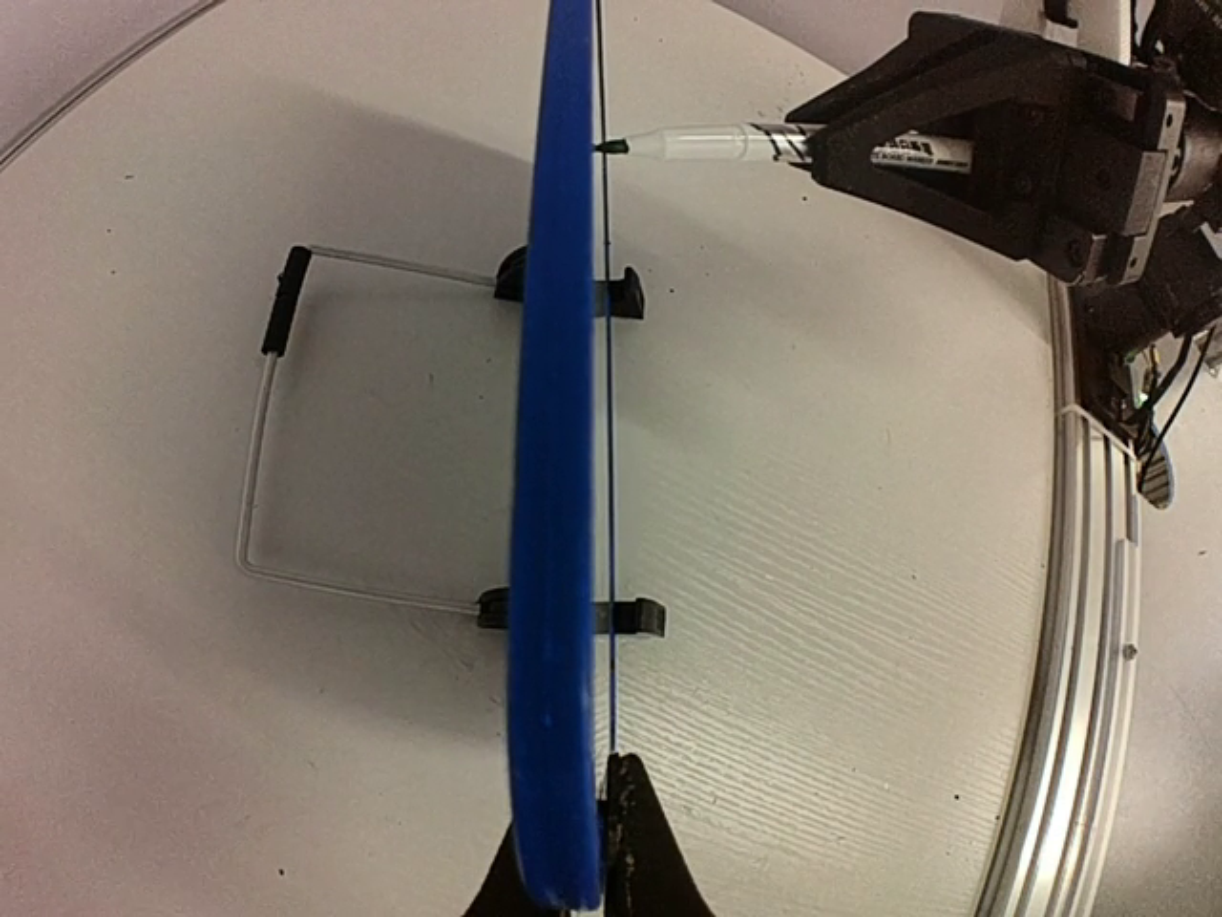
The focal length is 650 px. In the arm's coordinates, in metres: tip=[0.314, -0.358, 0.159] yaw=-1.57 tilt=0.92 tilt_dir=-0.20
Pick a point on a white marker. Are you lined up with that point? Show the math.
White marker: pixel (715, 142)
Where the gripper would land, going straight down: (493, 753)
Offset right in the image ≈ 0.025 m
Offset up in the image ≈ 0.133 m
Image right, in the arm's axes = (cos(yaw), sin(yaw)) = (cos(-1.57), sin(-1.57)) = (0.001, -1.000)
Image up, in the arm's axes = (-sin(yaw), cos(yaw)) = (1.000, 0.001)
Move = offset right · image right + offset up · image up = 0.025 · (0.001, -1.000) + 0.133 · (1.000, 0.001) = (0.133, -0.025) m
Target = tip + move = (0.314, -0.358) + (0.133, -0.025) = (0.447, -0.383) m
Distance to move = √(0.133² + (-0.025)²) = 0.135 m
Lined up (within 0.02 m)? 0.135 ≥ 0.02, so no
